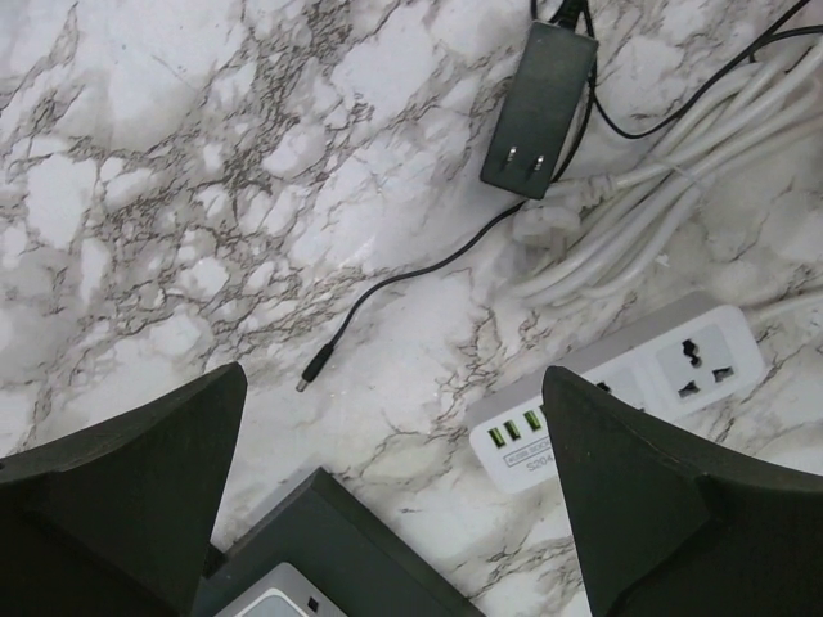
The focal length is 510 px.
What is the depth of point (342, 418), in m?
0.317
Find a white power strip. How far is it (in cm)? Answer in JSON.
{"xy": [689, 354], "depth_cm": 26.6}
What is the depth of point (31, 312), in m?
0.313
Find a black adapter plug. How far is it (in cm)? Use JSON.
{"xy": [535, 118], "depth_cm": 23.0}
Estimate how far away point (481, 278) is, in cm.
29.2
